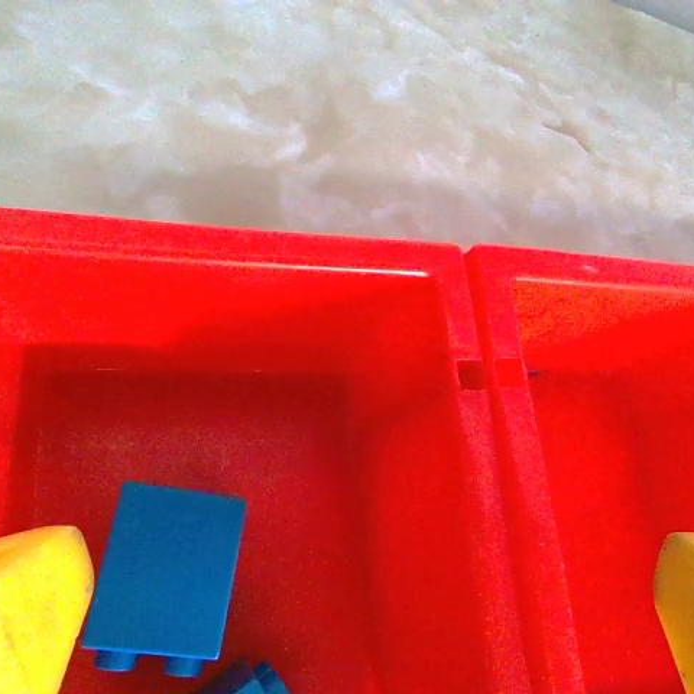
Teleop here, how wide is the blue lego so I can set the jaws? Answer: 3.2 cm
Checking: how far is the blue lego from my camera right now? Answer: 13.9 cm
